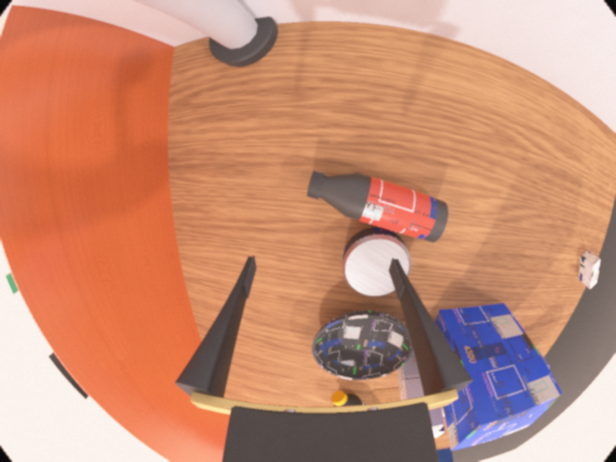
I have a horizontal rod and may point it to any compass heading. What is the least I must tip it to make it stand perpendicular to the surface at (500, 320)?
0 deg
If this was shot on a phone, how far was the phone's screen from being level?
23 deg
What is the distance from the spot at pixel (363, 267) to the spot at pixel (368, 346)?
17 cm
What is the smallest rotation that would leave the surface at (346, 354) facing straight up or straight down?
32 deg
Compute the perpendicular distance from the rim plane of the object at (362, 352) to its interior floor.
4 cm
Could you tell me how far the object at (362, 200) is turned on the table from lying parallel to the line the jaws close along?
12 deg
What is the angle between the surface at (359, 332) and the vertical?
90 deg
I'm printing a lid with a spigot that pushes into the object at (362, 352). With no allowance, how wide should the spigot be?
14 cm
